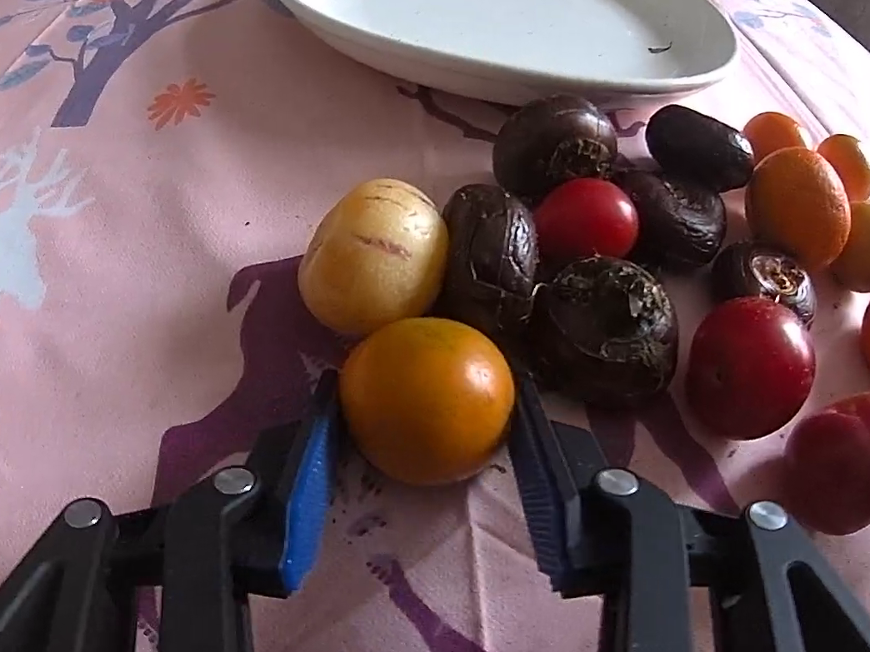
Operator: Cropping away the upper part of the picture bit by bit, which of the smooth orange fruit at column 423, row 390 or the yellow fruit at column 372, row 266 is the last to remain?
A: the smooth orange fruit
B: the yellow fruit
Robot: A: the smooth orange fruit
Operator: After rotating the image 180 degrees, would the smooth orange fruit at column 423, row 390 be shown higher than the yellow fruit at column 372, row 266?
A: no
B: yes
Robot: B: yes
